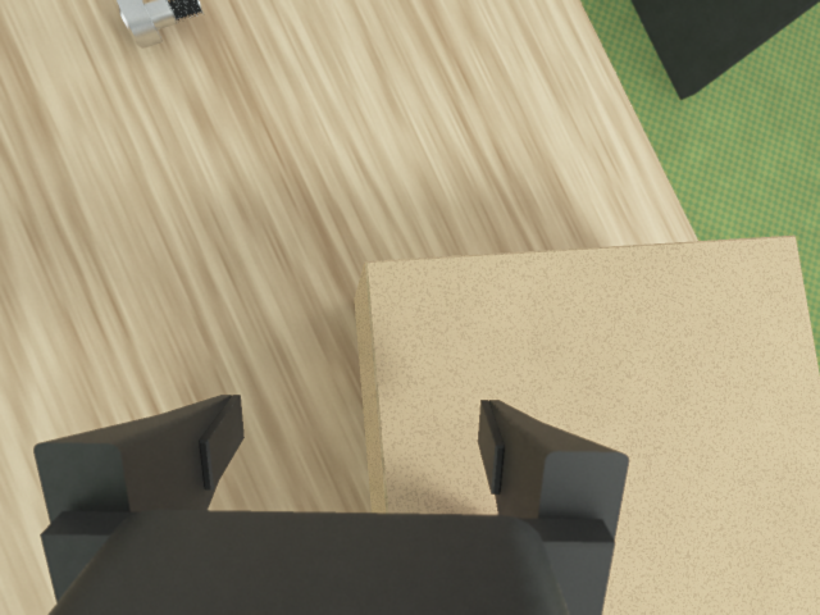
end-effector offset to the bolt:
Left 4.4 inches / up 5.2 inches / forward 6.1 inches.
jaws-to-surface at (141, 165) translation:
Left 4.8 inches / up 2.5 inches / forward 5.5 inches.
gripper aim correction toward the surface at (465, 95):
Right 1.8 inches / up 4.0 inches.
closer to TCP (the surface at (186, 400)/the box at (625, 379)):
The box.
fingers to the surface at (465, 95) forward along the gripper's pointing direction:
7.2 inches.
